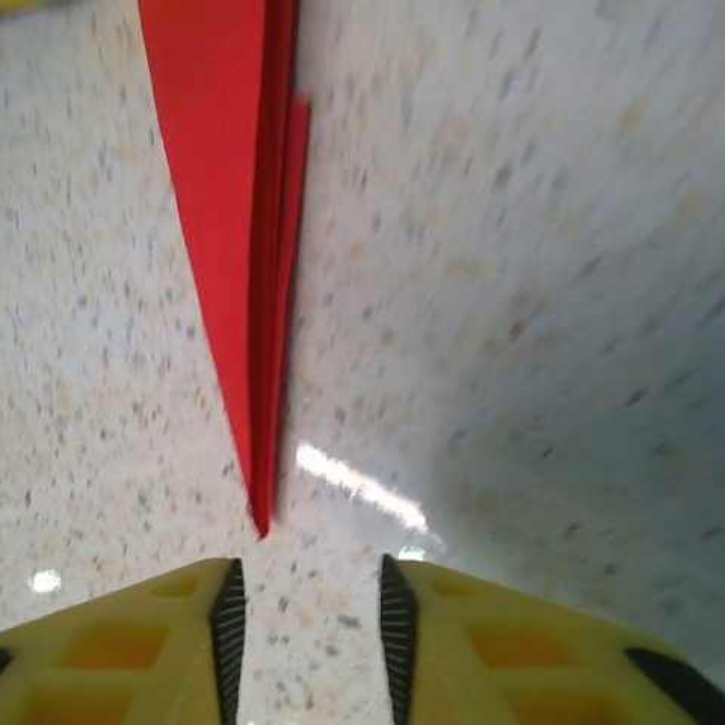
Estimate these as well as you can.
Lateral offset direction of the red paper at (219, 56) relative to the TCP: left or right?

left

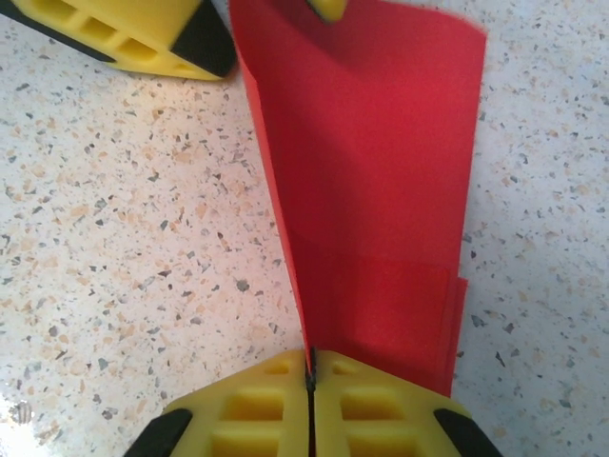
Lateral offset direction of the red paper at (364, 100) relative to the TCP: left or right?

right

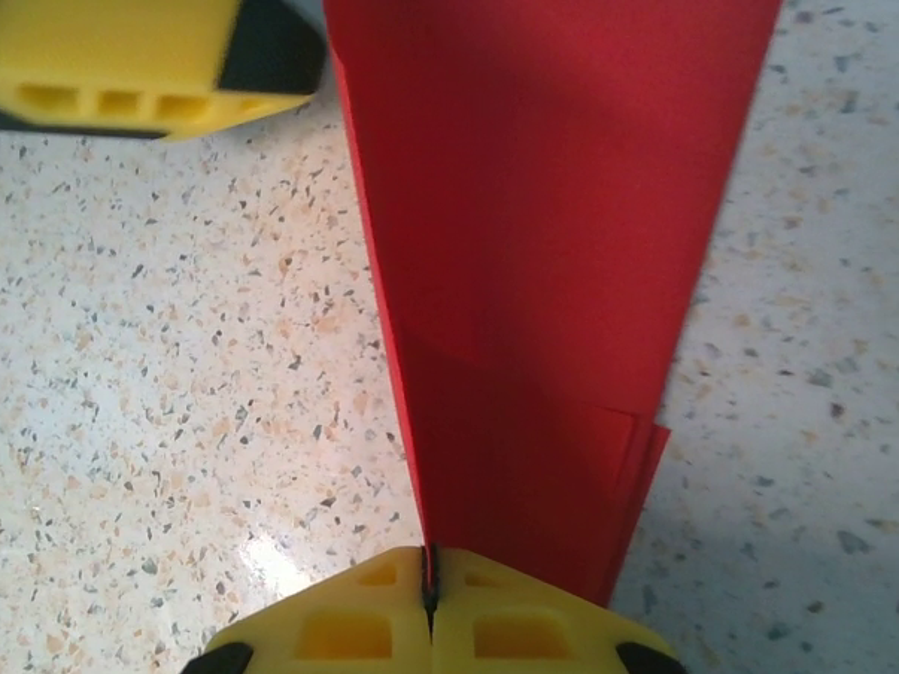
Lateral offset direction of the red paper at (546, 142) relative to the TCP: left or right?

right

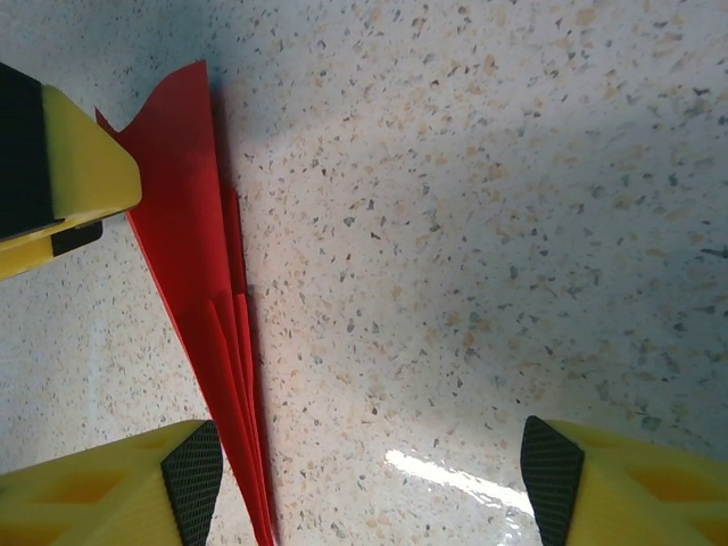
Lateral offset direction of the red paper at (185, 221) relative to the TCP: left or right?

left

